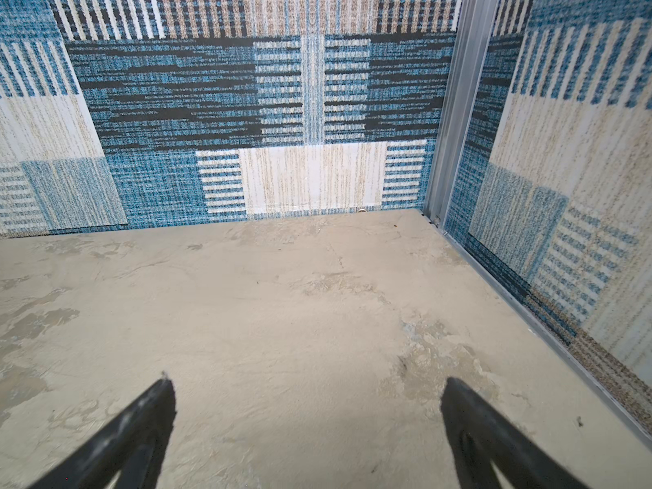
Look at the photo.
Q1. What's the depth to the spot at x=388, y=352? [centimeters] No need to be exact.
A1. 26 cm

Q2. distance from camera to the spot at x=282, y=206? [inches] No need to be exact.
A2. 20 in

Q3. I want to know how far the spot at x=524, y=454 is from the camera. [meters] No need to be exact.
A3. 0.07 m

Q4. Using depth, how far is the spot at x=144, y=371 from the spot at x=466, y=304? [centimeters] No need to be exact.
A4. 33 cm

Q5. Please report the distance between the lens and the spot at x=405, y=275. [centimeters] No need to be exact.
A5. 35 cm

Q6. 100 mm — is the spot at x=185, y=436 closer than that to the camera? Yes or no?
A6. no

